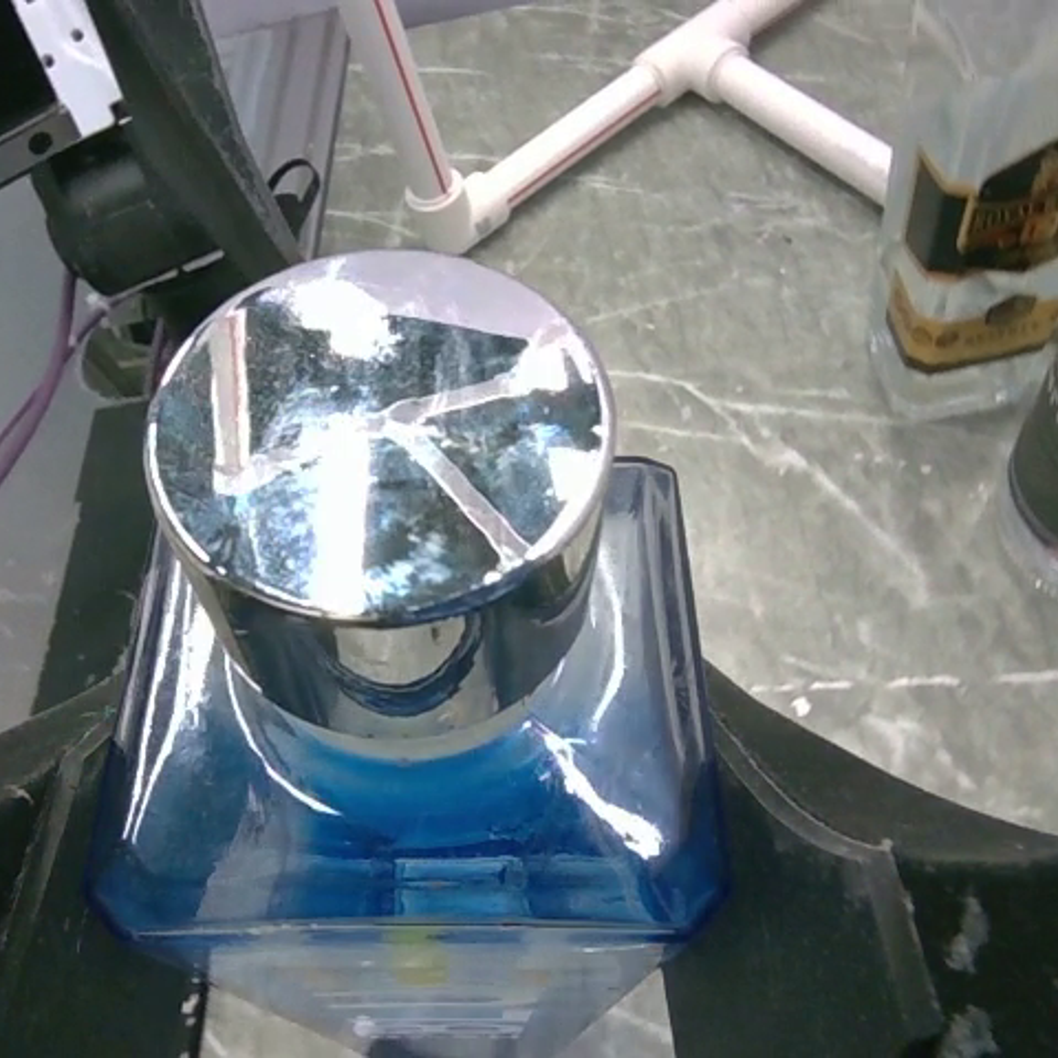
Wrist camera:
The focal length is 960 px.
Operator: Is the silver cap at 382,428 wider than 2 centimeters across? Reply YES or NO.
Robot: YES
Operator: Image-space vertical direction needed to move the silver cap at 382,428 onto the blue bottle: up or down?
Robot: Down
